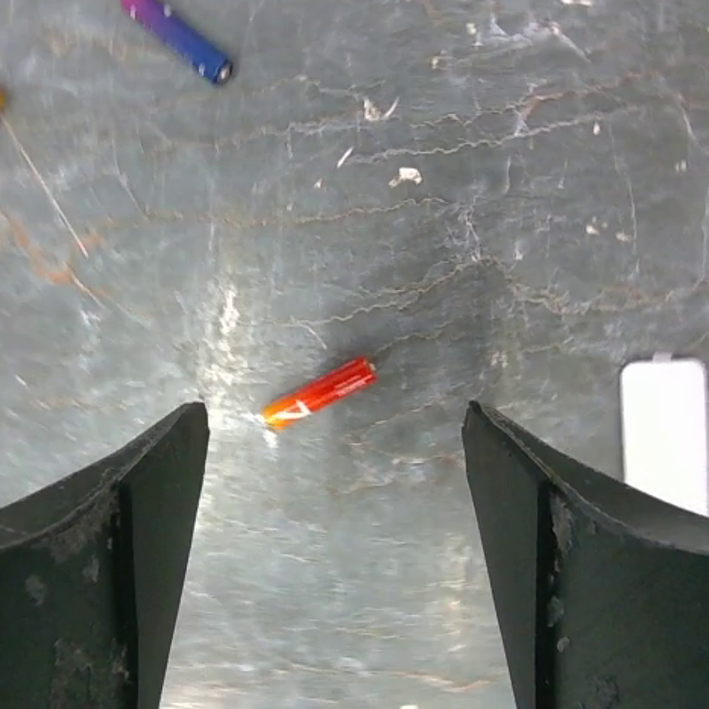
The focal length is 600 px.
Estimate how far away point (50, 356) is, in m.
0.228
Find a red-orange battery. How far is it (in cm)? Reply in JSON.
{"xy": [352, 375], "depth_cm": 20.9}
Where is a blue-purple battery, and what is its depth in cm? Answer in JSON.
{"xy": [140, 3], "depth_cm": 19.8}
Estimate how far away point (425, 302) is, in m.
0.209
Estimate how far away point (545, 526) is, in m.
0.091
